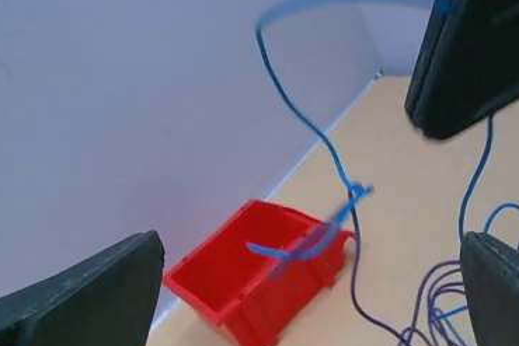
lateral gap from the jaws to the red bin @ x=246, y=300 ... 7.4 cm left
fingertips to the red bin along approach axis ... 15.8 cm
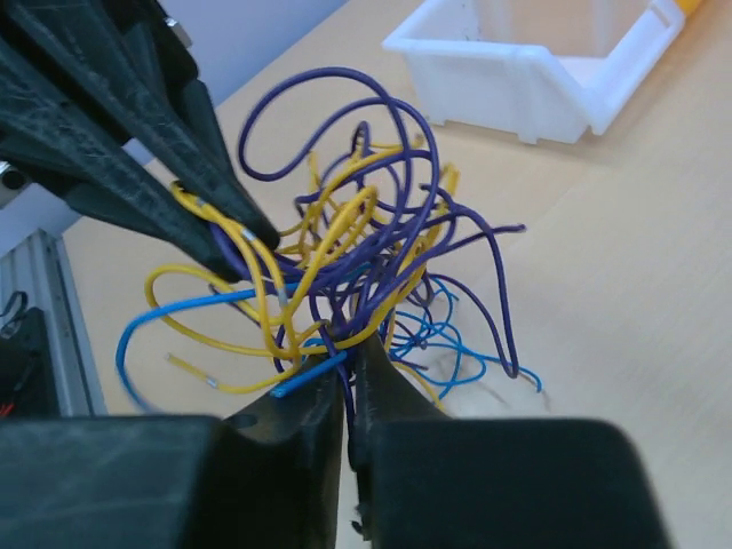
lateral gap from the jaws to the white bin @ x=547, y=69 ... 12.0 cm right
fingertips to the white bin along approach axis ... 20.3 cm
